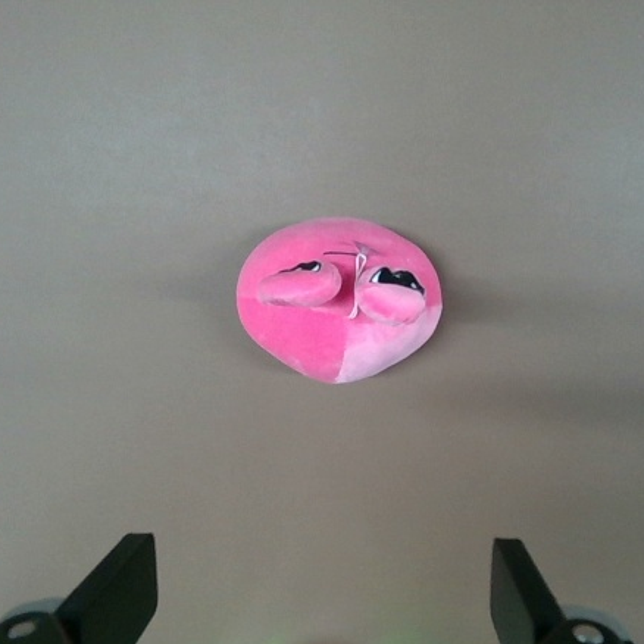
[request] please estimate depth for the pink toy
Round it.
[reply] About 42 centimetres
